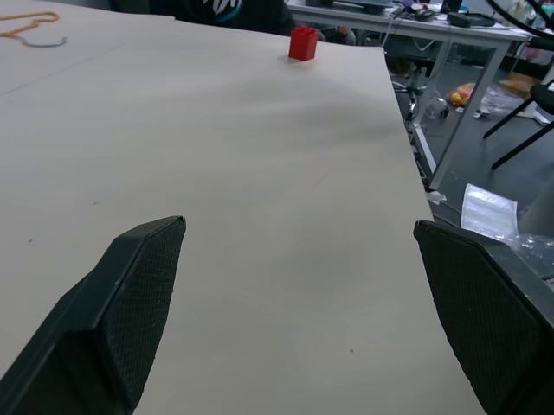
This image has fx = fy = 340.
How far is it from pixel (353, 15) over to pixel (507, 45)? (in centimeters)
53.7 cm

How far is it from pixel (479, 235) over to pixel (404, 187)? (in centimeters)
20.3 cm

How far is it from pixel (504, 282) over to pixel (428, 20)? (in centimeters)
142.4 cm

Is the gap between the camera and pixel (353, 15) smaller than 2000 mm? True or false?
true

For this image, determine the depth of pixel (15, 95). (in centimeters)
35.0 cm

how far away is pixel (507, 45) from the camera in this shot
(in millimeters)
1150 mm

